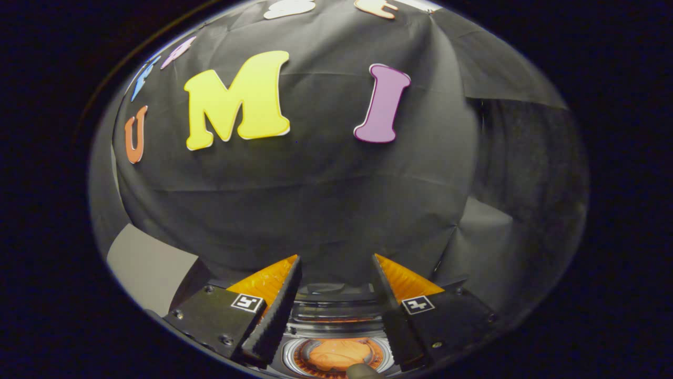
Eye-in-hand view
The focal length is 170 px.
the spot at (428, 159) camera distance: 49.1 cm
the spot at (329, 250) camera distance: 71.2 cm
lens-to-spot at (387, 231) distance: 67.1 cm
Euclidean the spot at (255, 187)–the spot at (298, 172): 15.7 cm
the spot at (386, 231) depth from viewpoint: 67.2 cm
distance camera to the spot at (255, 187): 49.8 cm
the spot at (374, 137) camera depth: 47.8 cm
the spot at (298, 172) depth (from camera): 50.3 cm
